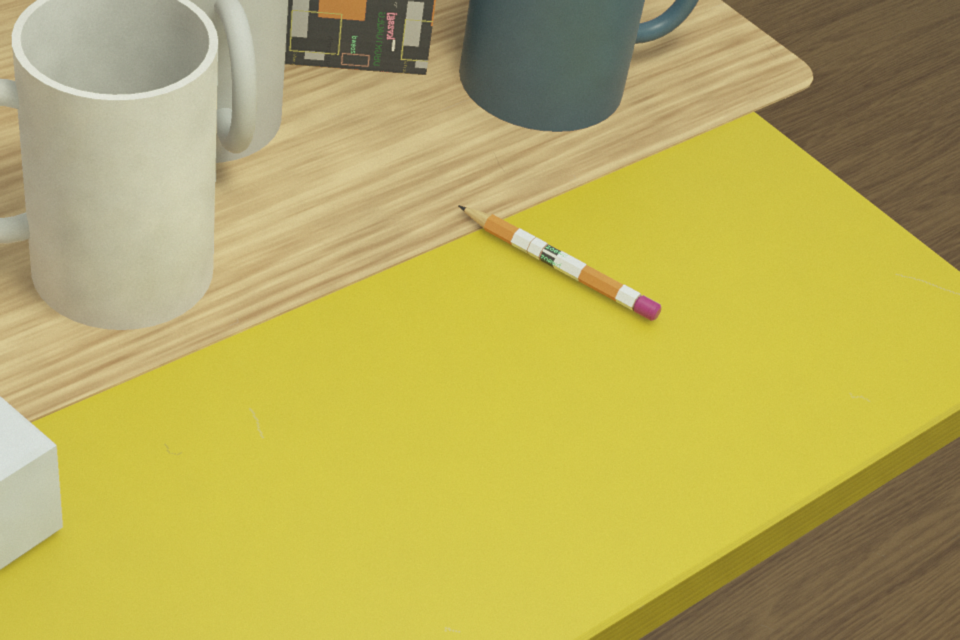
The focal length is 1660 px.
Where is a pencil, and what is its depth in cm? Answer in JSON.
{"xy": [566, 264], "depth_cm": 69.8}
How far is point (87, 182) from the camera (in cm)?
59.5
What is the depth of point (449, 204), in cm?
72.6
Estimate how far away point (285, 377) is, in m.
0.642
